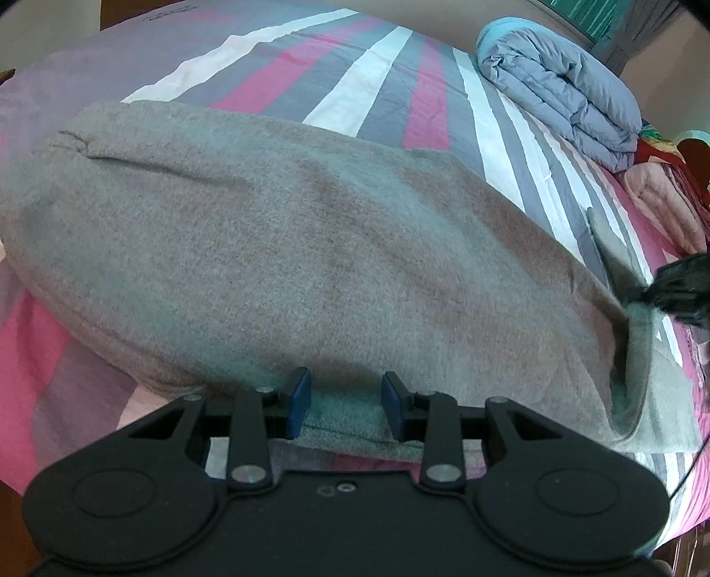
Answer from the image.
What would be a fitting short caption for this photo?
Robot gripper over a grey garment on a bed
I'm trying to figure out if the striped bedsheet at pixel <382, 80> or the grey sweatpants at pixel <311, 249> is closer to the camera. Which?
grey sweatpants
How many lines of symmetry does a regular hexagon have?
A regular hexagon has six lines of symmetry.
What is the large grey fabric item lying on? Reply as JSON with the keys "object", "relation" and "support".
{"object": "grey fabric item", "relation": "on", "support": "bed with striped sheet"}
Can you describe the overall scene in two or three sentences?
A grey piece of clothing or fabric lies spread over a bed with a striped sheet in grey, white and pink. A black gripper with two fingers is in the foreground, and part of another dark device reaches in from the right. Folded bedding sits toward the back of the bed, near a curtain.
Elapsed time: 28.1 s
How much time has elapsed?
28.1 s
